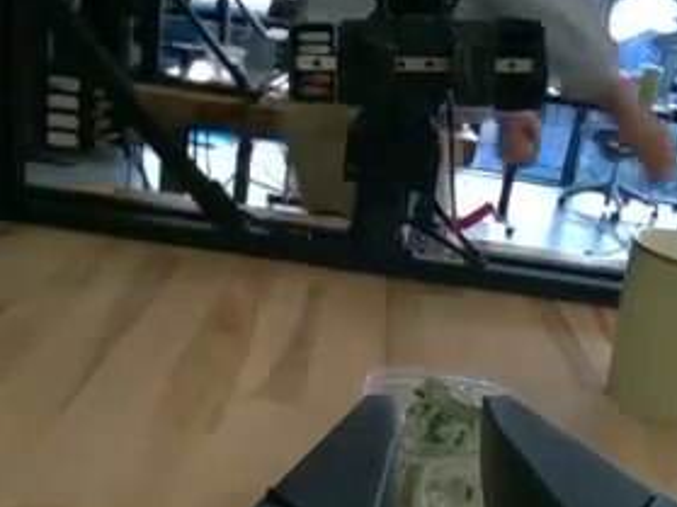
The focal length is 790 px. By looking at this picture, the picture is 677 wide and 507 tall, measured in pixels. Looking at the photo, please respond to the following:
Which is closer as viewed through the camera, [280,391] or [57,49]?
[280,391]

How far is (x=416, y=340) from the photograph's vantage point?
0.616 meters

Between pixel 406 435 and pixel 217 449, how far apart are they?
0.118 meters

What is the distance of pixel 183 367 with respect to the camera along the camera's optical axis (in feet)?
1.717

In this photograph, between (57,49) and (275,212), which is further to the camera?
(275,212)

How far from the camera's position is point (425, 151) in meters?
0.732

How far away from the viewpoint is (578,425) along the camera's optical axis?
0.512m

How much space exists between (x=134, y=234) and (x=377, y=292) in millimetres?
240

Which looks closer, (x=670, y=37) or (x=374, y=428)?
(x=374, y=428)

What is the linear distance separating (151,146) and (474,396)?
45.2 cm

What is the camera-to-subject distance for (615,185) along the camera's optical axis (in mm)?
4228

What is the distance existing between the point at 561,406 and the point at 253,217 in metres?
0.377

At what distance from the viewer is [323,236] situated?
788 millimetres

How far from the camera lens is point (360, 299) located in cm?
69.1

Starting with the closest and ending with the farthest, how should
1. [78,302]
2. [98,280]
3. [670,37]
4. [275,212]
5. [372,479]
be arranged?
1. [372,479]
2. [78,302]
3. [98,280]
4. [275,212]
5. [670,37]

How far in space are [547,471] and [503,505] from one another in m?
0.015

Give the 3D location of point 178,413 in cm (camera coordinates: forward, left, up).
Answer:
(46.3, 9.3, -9.4)

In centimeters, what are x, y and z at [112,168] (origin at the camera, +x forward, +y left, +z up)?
(89.6, 24.7, 9.2)

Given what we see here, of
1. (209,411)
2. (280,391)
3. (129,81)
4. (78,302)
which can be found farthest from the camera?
(129,81)

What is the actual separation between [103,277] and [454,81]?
324mm

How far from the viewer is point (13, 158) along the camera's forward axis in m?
0.750

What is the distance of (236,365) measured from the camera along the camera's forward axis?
0.538 meters

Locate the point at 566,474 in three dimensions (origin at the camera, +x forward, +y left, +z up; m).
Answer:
(0.080, -0.024, -0.023)
